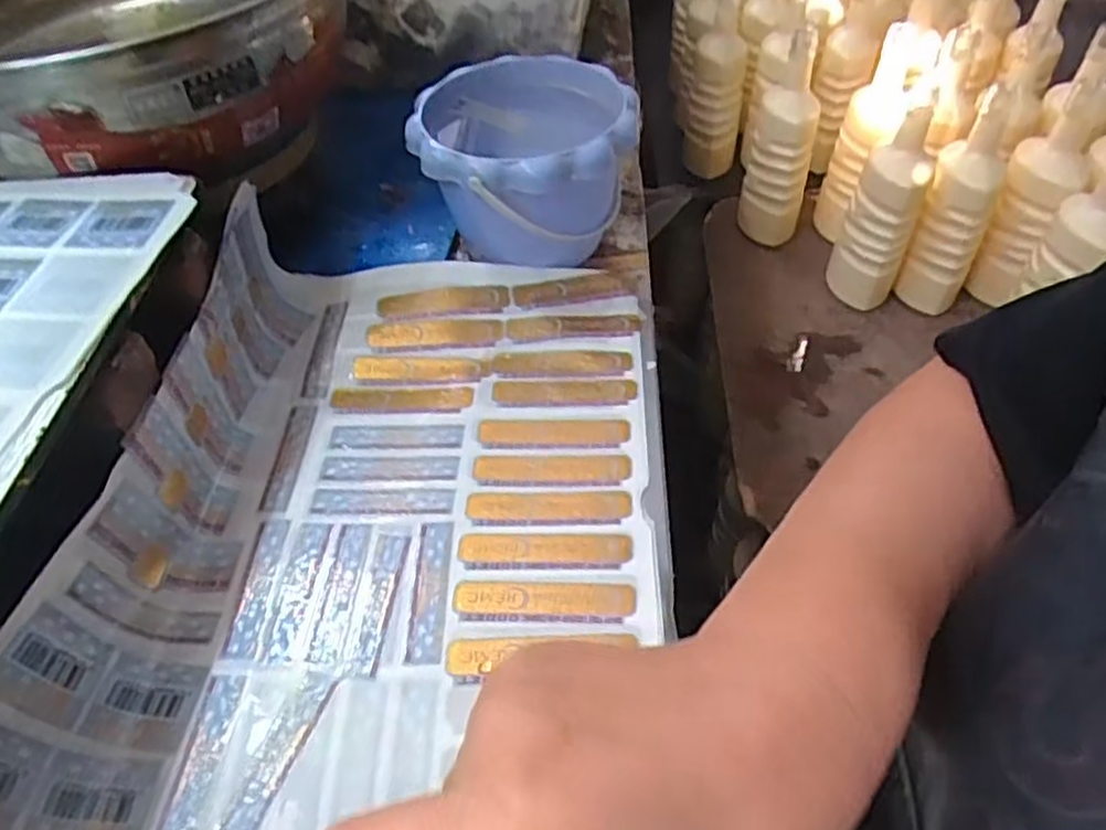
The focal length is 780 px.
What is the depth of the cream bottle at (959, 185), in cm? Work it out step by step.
Endpoints: (1000, 83), (924, 315)
Physical size ~ 27.9 cm
Size in pixels = sqrt((1000 - 924)**2 + (315 - 83)**2) = 244 px
Distance = focal length * physical size / size in pixels = 780 * 27.9 / 244 = 89.2 cm
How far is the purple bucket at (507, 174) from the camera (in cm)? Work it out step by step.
Endpoints: (403, 141), (638, 141)
Physical size ~ 17.2 cm
Size in pixels = 638 - 403 = 235 px
Distance = focal length * physical size / size in pixels = 780 * 17.2 / 235 = 57.1 cm
